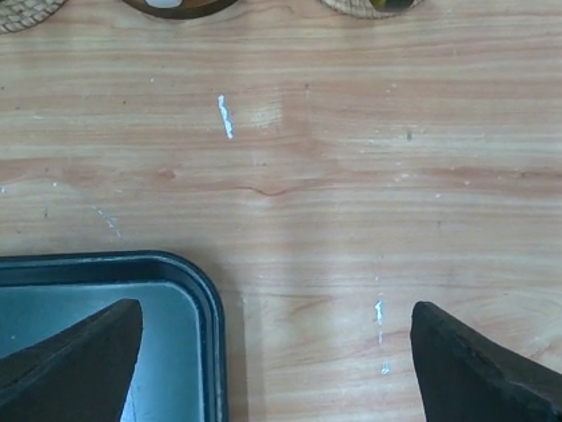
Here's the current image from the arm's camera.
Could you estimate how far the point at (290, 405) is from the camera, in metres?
0.28 metres.
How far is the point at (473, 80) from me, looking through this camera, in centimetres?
31 centimetres.
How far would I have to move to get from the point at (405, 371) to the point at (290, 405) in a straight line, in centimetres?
7 centimetres.
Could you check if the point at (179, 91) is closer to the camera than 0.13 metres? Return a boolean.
False
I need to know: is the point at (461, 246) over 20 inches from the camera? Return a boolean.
False
